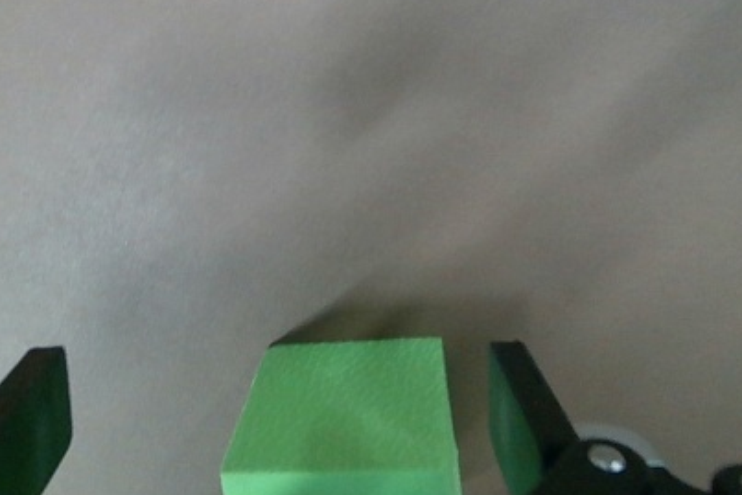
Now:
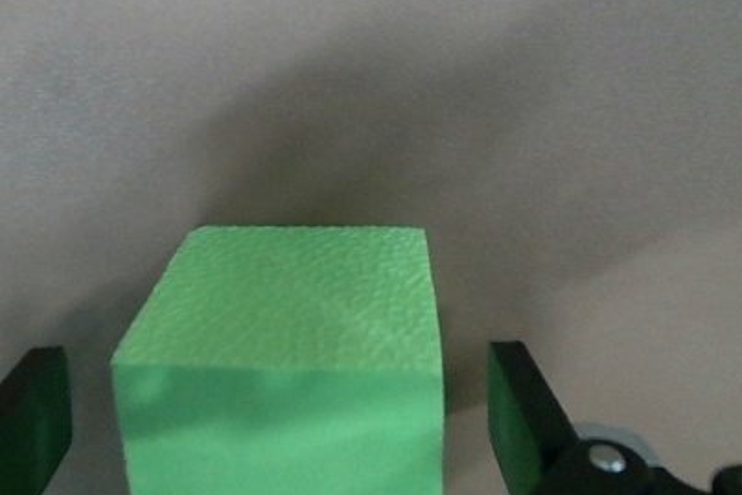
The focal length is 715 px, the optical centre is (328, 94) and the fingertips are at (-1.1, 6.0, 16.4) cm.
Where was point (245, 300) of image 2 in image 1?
[308, 415]
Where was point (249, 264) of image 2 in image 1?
[310, 380]
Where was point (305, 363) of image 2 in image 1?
[350, 468]
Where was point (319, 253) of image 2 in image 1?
[361, 367]
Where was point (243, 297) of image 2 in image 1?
[307, 411]
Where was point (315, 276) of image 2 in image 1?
[358, 390]
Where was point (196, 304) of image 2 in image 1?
[273, 420]
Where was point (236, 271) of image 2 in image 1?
[301, 387]
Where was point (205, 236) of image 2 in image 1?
[276, 355]
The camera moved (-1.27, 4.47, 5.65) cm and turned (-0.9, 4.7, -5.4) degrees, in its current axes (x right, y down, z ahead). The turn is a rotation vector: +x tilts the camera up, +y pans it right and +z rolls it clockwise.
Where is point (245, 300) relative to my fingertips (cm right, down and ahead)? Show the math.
In image 1: (308, 415)
Lens distortion: small
Without the rotation = (308, 415) rotated by (0.9, -4.7, 5.4) degrees = (220, 398)
Parallax in y = 398 - 300 = 98 px
Pixels from centre = 398 - 94 = 304 px
Depth = (focal length × move down - pixels from centre × move ahead) / parallax = (715 × 4.47 - 304 × 5.65) / 98 = (3196.05 - 1717.6) / 98 = 1478.45 / 98 = 15.1 cm
Right of the camera = (x - centre x) × depth / focal length = (245 - 328) × 15.1 / 715 = -1.8 cm
Down from the camera = (y - centre y) × depth / focal length = (300 - 94) × 15.1 / 715 = 4.4 cm
Offset = (right, down, depth) - fingertips = (-1.8, 4.4, 15.1) - (-1.1, 6.0, 16.4) = (-0.7, -1.6, -1.3) cm
Between the fingers? maybe
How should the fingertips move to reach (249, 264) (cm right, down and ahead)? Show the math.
In image 1: (310, 380)
Lens distortion: small
Without the rotation = (310, 380) rotated by (0.9, -4.7, 5.4) degrees = (225, 363)
Parallax in y = 363 - 264 = 99 px
Pixels from centre = 363 - 94 = 269 px
Depth = (focal length × move down - pixels from centre × move ahead) / parallax = (715 × 4.47 - 269 × 5.65) / 99 = (3196.05 - 1519.85) / 99 = 1676.2 / 99 = 16.9 cm
Right of the camera = (x - centre x) × depth / focal length = (249 - 328) × 16.9 / 715 = -1.9 cm
Down from the camera = (y - centre y) × depth / focal length = (264 - 94) × 16.9 / 715 = 4.0 cm
Offset = (right, down, depth) - fingertips = (-1.9, 4.0, 16.9) - (-1.1, 6.0, 16.4) = (-0.8, -2.0, 0.5) cm
Between the fingers? no
